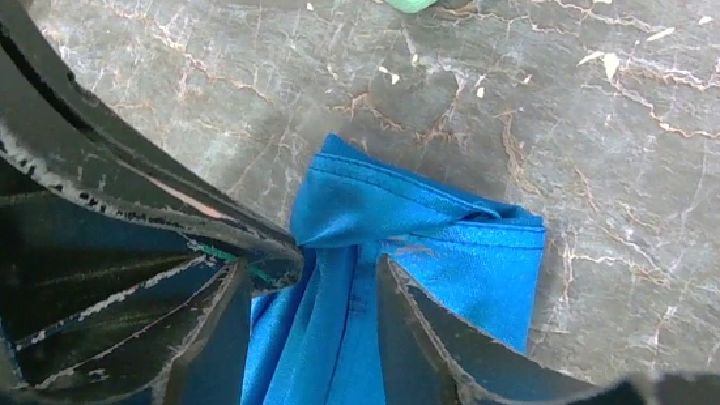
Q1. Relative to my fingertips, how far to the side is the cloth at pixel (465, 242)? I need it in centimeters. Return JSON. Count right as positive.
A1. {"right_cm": 4.7}

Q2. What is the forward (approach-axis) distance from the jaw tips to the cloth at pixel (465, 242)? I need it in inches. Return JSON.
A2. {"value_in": 0.8}

